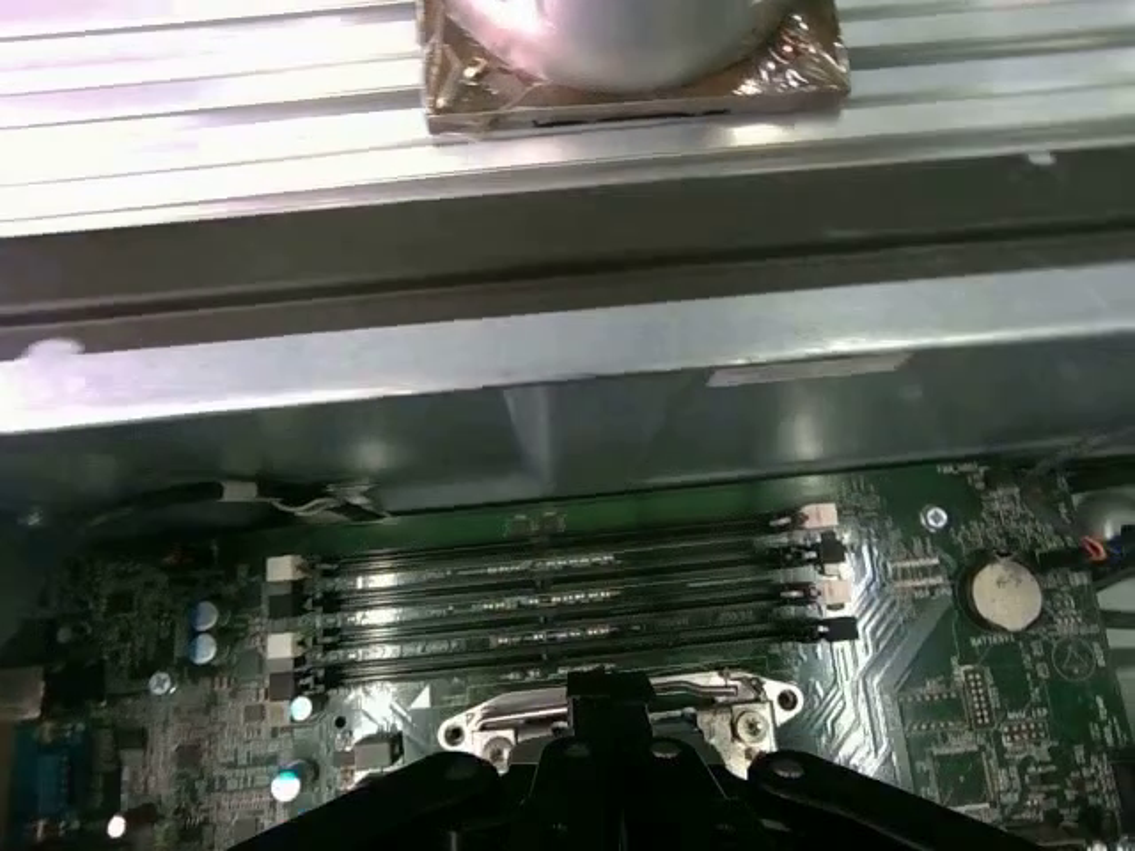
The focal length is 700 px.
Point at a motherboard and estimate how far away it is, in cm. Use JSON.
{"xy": [226, 681], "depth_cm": 20.1}
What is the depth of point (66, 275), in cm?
6.5
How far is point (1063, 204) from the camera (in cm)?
6.7
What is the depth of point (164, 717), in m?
0.200
